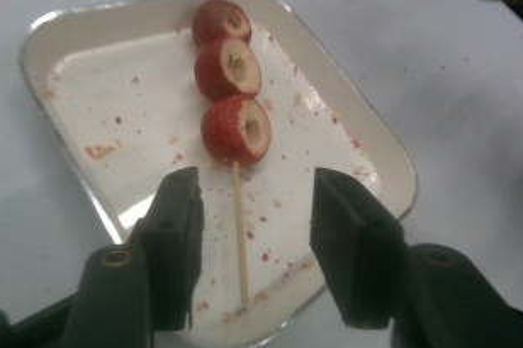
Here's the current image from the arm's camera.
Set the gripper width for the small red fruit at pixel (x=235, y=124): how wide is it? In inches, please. about 1.2in
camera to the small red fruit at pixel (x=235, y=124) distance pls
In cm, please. about 14.6cm
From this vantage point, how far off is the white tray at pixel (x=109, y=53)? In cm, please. about 16.9cm
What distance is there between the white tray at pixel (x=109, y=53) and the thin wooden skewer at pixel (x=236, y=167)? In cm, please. about 8.0cm
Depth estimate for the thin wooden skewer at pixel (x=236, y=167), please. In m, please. about 0.155m
